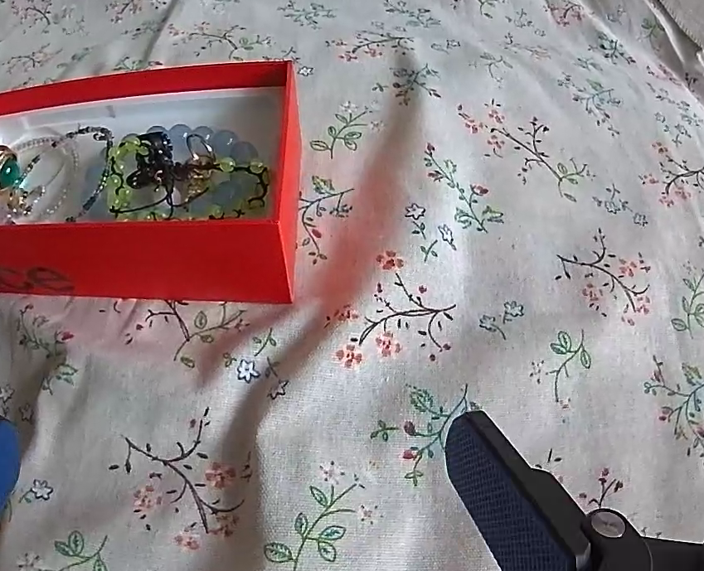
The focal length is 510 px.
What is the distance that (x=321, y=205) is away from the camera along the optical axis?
0.245m

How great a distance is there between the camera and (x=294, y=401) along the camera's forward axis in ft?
0.615

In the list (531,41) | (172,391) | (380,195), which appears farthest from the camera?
(531,41)

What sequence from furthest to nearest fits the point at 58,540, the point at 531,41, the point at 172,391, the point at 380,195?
the point at 531,41 → the point at 380,195 → the point at 172,391 → the point at 58,540

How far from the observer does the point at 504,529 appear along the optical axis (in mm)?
87

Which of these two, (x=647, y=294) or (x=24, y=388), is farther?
(x=647, y=294)

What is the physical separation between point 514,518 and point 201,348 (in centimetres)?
14.9

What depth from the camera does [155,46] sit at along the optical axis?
0.979 feet

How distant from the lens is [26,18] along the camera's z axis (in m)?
0.357

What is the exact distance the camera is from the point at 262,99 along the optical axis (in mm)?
214

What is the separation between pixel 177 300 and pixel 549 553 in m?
0.180

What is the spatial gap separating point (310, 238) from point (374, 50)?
153 millimetres

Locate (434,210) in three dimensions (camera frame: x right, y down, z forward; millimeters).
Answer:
(39, -34, 233)

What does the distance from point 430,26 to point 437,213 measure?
0.200 meters

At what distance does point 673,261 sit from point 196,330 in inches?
9.62

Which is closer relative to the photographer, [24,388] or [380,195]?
[24,388]

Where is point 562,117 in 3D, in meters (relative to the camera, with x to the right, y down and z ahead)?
(0.135, -0.100, 0.288)

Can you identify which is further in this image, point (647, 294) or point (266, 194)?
point (647, 294)

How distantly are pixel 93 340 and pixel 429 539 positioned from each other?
0.505 ft

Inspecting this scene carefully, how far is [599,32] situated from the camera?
0.355 meters

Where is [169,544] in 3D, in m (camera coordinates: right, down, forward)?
(-0.060, 0.093, 0.157)

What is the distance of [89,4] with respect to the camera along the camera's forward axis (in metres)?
0.355

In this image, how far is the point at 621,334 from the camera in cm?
21.6
